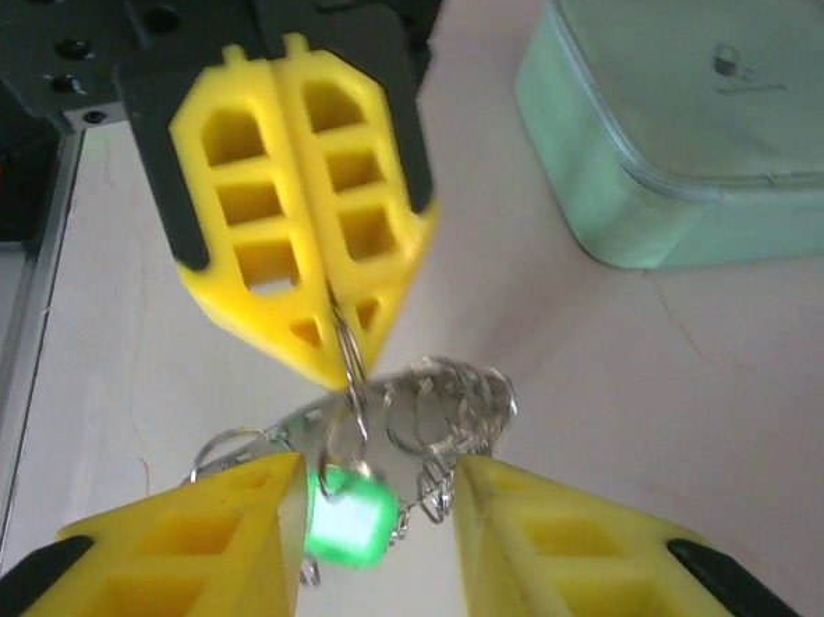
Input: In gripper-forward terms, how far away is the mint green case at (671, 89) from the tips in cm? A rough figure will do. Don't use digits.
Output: Thirty-three centimetres.
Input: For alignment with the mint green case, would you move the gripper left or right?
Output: Right.
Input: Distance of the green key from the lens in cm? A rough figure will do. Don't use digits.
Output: Eleven centimetres.
